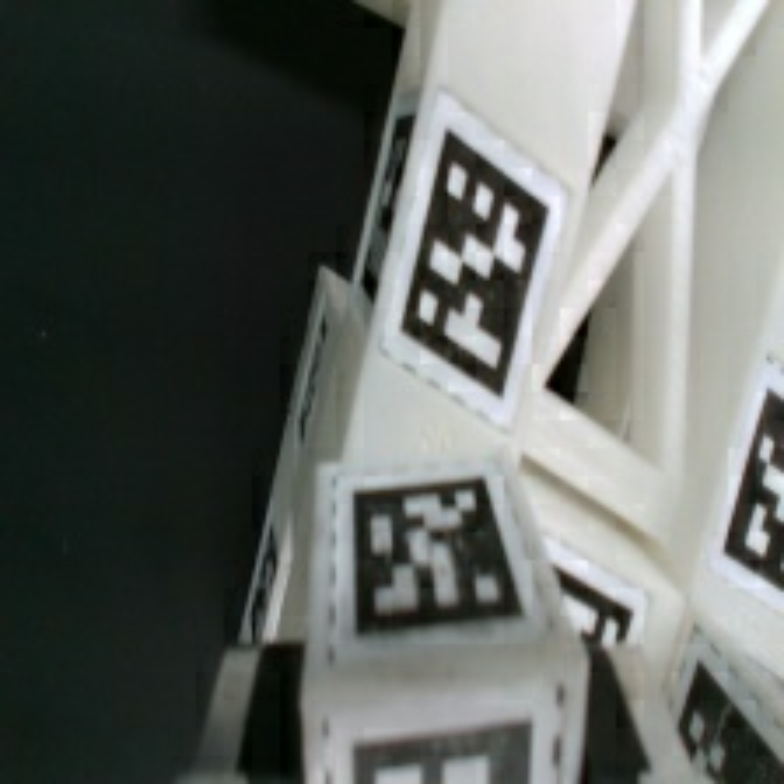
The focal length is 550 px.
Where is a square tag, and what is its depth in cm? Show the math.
Location: (481, 232)
Opposite edges: (394, 239), (543, 277)
Size in pixels = sqrt((543 - 394)^2 + (277 - 239)^2) = 154 px
True size: about 2.8 cm
Distance from the camera = focal length * true size / size in pixels = 550 * 2.8 / 154 = 10.0 cm
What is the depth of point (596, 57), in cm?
9.8
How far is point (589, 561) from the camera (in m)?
0.119
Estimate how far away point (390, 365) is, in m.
0.099
